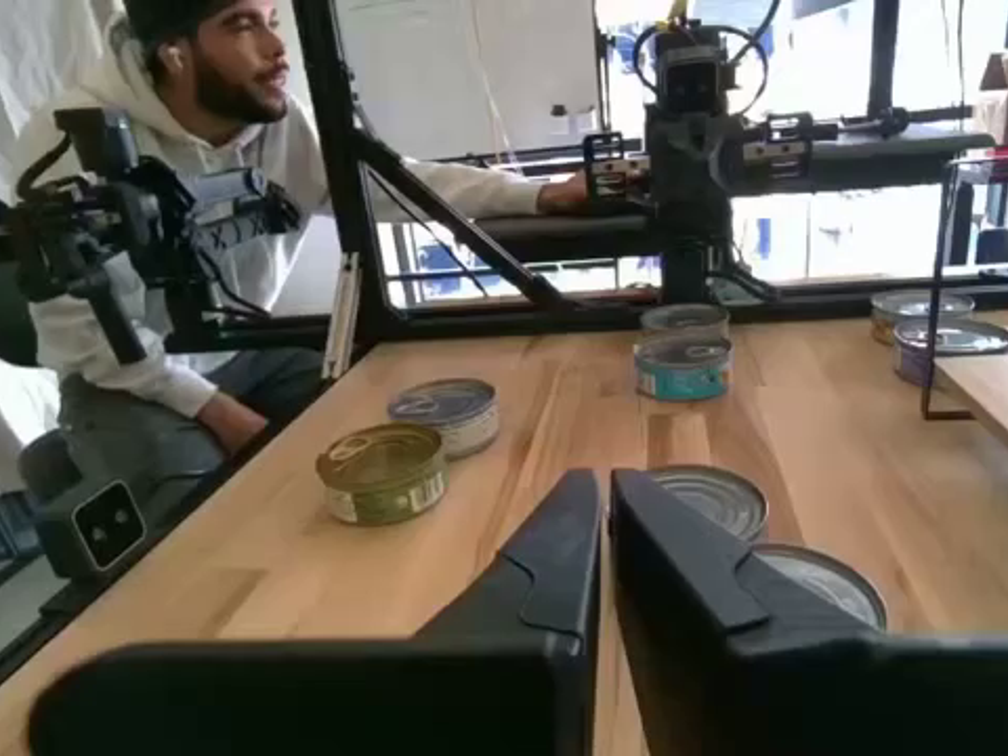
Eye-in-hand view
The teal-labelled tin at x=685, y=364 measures 0.08m across.
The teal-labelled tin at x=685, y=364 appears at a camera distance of 0.56m.
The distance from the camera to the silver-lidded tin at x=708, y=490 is 0.43m.
